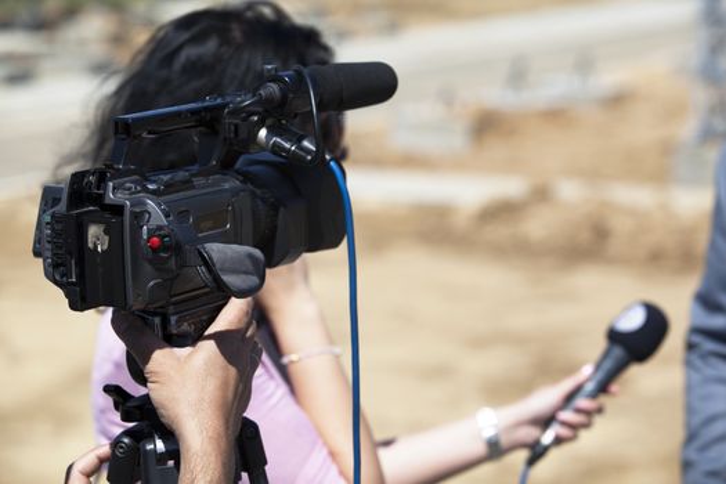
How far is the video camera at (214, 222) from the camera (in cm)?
298.0
